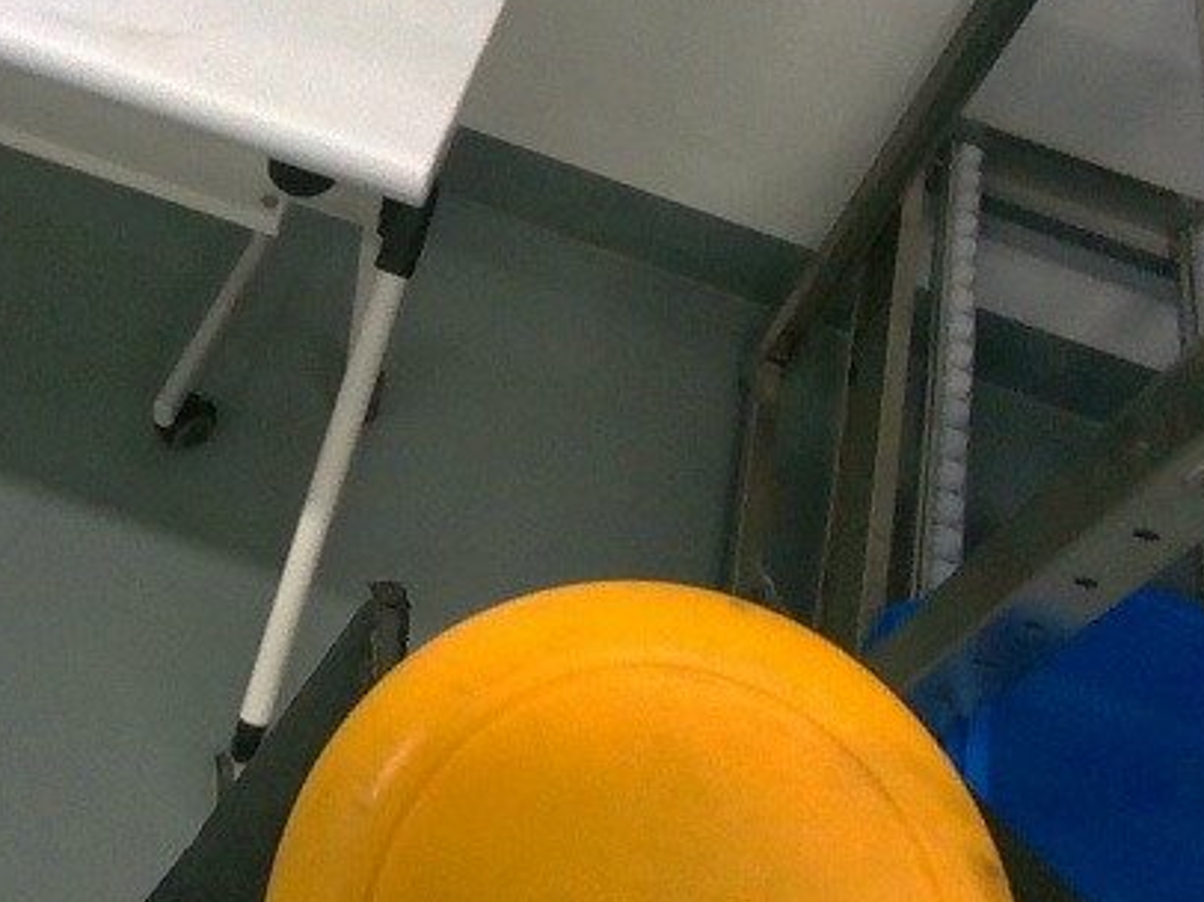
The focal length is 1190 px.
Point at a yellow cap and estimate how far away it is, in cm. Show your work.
Location: (630, 817)
Edges: (292, 817), (977, 817)
Span in the image = 977 - 292 = 685 px
Physical span ≈ 4.0 cm
Distance from the camera = focal length * physical span / span in the image = 1190 * 4.0 / 685 = 6.9 cm
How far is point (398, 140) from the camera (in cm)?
53.6
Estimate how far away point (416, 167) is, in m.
0.529
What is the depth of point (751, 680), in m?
0.066
